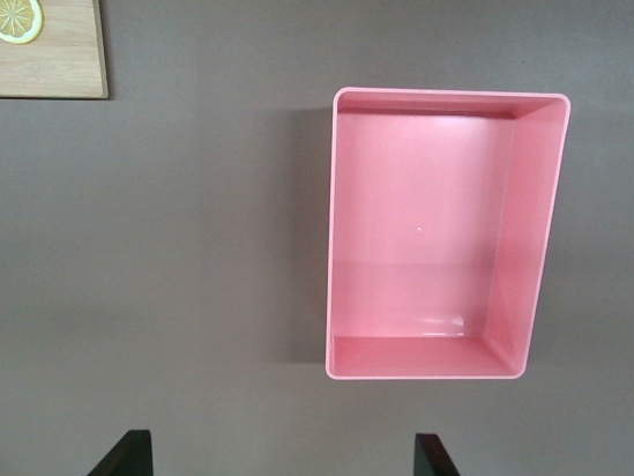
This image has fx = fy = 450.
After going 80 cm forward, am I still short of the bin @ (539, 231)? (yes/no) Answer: No.
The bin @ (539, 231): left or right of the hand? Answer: Right.
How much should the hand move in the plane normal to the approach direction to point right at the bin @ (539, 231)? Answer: Right: 26.3 cm, up: 7.4 cm.
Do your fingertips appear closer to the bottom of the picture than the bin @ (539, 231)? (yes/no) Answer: Yes.
